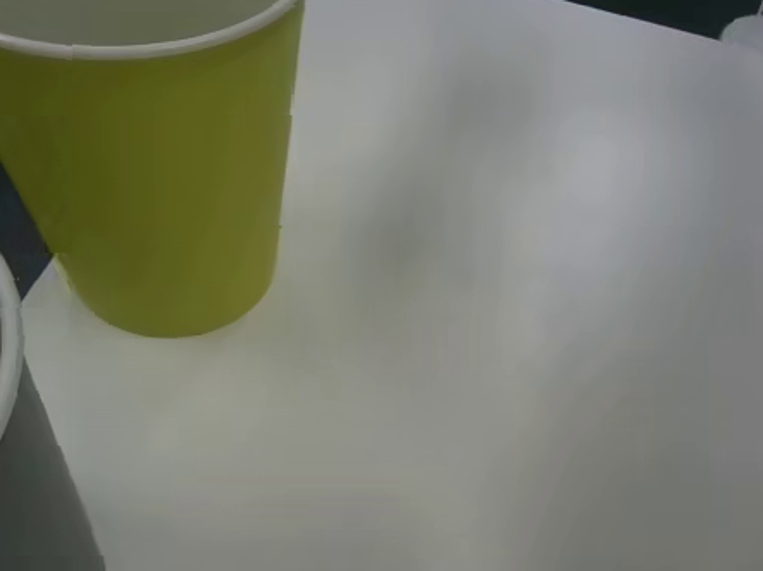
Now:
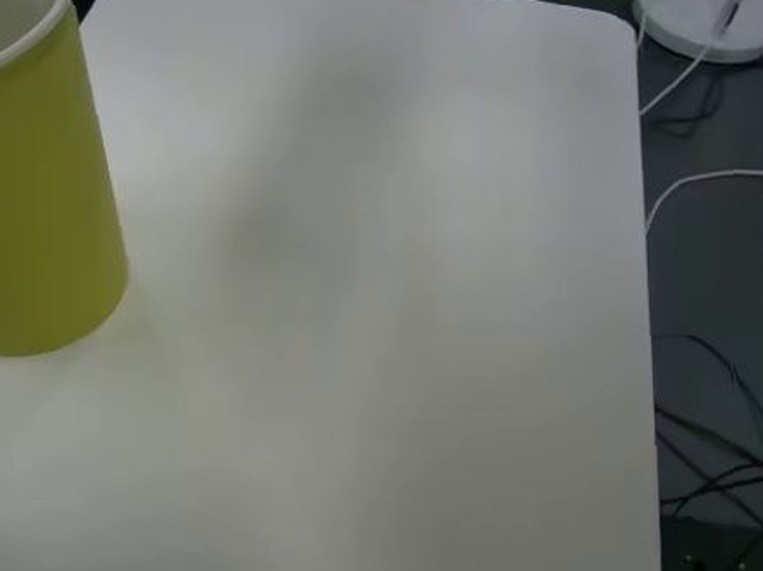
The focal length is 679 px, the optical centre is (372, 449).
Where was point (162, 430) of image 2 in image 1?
[307, 432]
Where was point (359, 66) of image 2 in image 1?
[502, 80]
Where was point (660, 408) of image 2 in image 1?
hidden
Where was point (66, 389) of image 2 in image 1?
[208, 379]
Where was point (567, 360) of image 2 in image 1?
[720, 401]
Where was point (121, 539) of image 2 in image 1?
[264, 542]
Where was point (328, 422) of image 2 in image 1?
[476, 441]
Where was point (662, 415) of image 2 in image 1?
hidden
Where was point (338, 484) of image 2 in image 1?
[488, 507]
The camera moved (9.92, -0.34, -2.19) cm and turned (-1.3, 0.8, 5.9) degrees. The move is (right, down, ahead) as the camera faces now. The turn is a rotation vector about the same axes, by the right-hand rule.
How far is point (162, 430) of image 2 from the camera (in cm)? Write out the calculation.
Match in image 1: (307, 432)
Lens distortion: small
With the camera's turn undone = (307, 432) rotated by (1.3, -0.8, -5.9) degrees = (295, 424)
Shift in x = 295 - 162 = 133 px
Pixels from centre = 295 - 372 = -77 px
Depth = (focal length × move right - pixels from centre × move ahead) / shift = (679 × 9.92 - (-77) × (-2.19)) / 133 = (6735.68 - 168.63) / 133 = 6567.05 / 133 = 49.4 cm
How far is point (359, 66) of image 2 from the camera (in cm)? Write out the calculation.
Match in image 1: (502, 80)
Lens distortion: small
With the camera's turn undone = (502, 80) rotated by (1.3, -0.8, -5.9) degrees = (454, 50)
Shift in x = 454 - 359 = 95 px
Pixels from centre = 454 - 372 = 82 px
Depth = (focal length × move right - pixels from centre × move ahead) / shift = (679 × 9.92 - 82 × (-2.19)) / 95 = (6735.68 - (-179.58)) / 95 = 6915.26 / 95 = 72.8 cm
